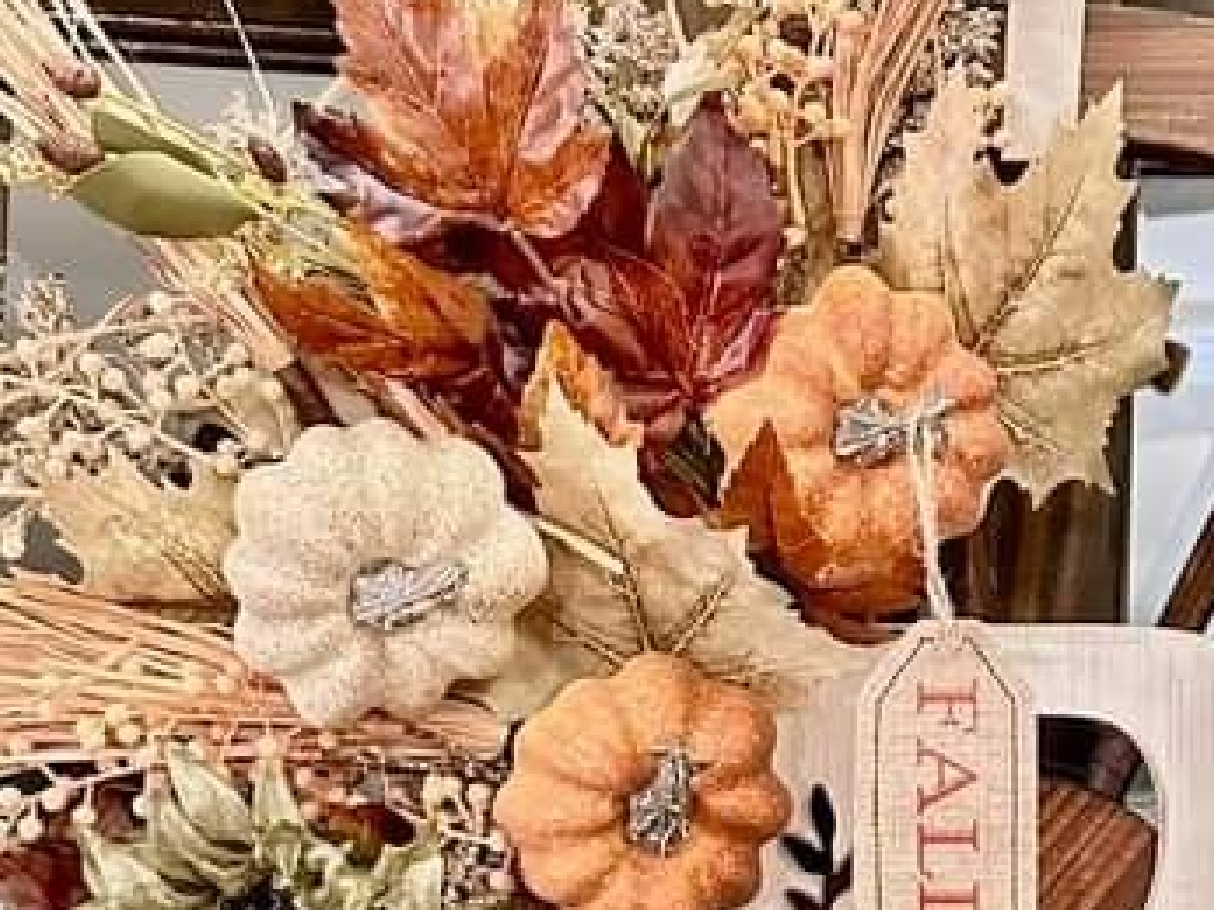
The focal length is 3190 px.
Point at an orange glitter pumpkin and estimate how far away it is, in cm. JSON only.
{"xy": [869, 432], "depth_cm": 88.6}
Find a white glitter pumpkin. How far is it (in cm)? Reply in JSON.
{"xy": [379, 568], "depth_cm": 86.4}
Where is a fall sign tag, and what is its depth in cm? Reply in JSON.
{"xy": [946, 806], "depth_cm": 91.4}
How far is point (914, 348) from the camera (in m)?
0.888
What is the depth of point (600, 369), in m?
0.887
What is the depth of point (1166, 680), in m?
0.949
